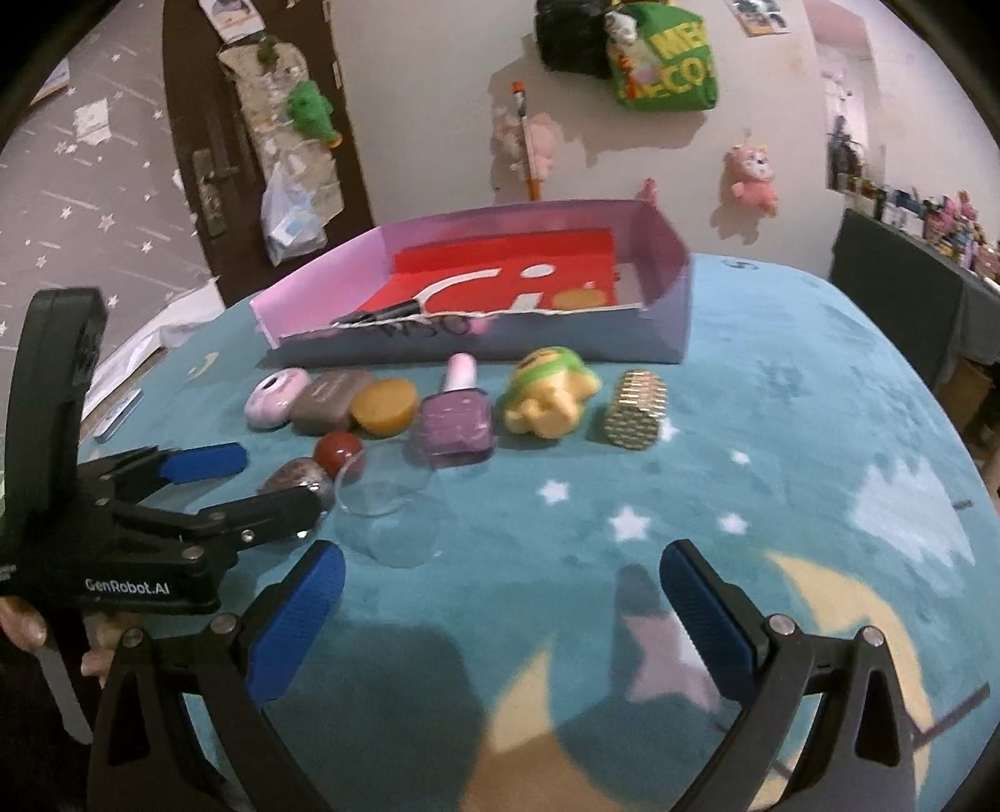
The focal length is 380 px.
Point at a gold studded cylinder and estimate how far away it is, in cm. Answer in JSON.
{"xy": [635, 410], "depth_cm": 15.3}
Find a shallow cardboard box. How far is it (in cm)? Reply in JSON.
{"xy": [488, 338], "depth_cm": 22.2}
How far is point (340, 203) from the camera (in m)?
1.112
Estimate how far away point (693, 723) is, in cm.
7.8
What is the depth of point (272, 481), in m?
0.148
